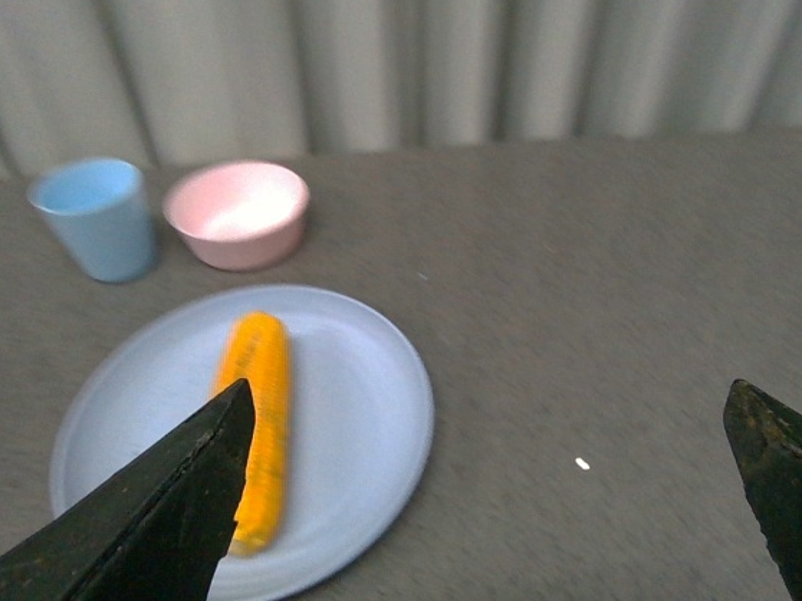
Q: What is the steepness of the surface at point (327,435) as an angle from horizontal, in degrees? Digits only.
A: 2
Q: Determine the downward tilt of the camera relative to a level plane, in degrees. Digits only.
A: 44
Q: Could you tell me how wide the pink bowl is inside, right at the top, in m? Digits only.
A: 0.118
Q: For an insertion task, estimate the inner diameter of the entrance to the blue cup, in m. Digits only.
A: 0.072
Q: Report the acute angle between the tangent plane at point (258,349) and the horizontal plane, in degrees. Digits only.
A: 15
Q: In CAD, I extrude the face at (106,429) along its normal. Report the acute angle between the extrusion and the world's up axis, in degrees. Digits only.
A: 35
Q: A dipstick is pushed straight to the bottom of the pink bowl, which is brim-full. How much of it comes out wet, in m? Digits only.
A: 0.043
